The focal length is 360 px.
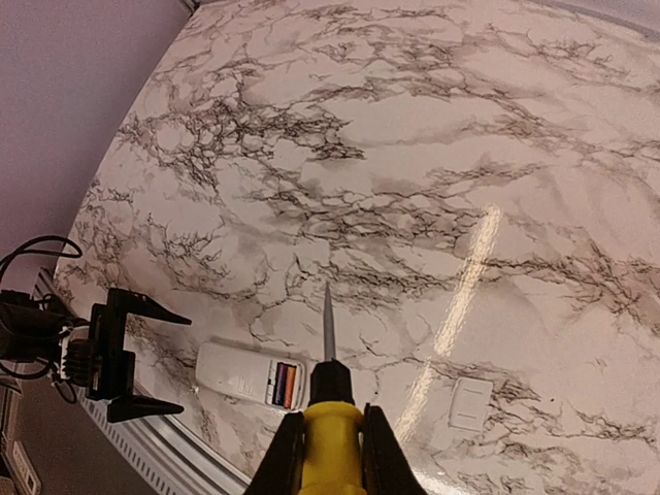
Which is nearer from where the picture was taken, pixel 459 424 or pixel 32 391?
pixel 459 424

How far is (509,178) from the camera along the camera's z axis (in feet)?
1.055

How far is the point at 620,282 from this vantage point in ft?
0.829

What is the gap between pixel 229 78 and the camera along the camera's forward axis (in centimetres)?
52.8

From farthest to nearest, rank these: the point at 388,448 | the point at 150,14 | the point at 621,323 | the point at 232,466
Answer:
the point at 150,14 > the point at 232,466 > the point at 621,323 > the point at 388,448

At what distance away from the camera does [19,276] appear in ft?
1.927

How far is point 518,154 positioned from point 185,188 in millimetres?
436

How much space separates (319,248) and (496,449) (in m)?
0.271

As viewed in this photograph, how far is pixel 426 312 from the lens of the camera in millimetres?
321

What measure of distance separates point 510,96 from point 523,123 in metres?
0.039

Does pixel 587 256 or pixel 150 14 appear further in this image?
pixel 150 14

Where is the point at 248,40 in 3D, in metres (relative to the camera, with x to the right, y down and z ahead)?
(-0.129, -0.357, 0.544)

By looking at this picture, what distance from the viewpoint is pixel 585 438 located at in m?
0.228

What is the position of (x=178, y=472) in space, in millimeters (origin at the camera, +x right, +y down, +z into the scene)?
(-184, 293, 369)

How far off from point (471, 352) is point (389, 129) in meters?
0.255

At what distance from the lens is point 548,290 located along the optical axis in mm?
281

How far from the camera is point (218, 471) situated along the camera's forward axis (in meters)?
0.351
